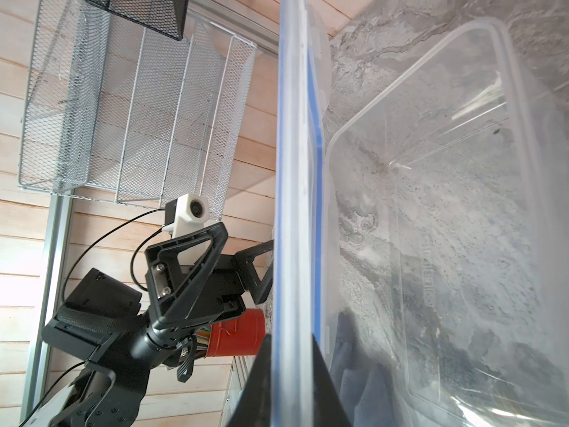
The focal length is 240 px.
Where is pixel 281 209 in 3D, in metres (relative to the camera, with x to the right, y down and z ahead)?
(-0.001, -0.001, 0.088)

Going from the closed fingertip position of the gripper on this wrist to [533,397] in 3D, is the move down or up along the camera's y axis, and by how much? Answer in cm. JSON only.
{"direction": "down", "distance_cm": 5.1}

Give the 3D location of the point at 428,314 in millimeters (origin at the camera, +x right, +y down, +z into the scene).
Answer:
(124, 81, 202)

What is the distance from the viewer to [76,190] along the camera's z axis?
482 mm

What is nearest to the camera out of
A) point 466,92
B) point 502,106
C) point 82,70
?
point 502,106

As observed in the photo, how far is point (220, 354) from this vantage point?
1.613ft

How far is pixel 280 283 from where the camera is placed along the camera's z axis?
0.081 meters

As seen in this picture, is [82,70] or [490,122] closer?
[490,122]

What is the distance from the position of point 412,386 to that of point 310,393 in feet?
0.654

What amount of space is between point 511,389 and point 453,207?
11.8 cm

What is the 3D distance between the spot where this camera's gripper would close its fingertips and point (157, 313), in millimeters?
151

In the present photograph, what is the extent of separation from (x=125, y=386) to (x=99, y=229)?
0.386 m

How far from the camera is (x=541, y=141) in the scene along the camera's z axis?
150 millimetres

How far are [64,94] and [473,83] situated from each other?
559mm

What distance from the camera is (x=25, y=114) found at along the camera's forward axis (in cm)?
34.0

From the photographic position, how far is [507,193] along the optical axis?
0.536 feet

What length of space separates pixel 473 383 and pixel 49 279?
68.6 cm

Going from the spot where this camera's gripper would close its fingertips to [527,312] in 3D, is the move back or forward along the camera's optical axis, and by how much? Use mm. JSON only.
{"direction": "forward", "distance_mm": 49}

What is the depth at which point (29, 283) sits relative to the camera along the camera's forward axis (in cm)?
49.8

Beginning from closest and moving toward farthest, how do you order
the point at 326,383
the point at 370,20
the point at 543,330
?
the point at 326,383 < the point at 543,330 < the point at 370,20

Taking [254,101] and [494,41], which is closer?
[494,41]

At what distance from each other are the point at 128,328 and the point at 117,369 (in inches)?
1.42

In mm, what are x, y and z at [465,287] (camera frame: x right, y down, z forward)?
(139, 53, 179)

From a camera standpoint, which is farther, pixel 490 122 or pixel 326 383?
pixel 490 122

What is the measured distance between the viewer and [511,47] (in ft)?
0.570

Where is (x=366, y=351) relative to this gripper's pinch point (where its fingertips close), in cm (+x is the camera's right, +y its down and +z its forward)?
(8.7, 9.1, 16.3)

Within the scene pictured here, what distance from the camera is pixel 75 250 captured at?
1.677 ft
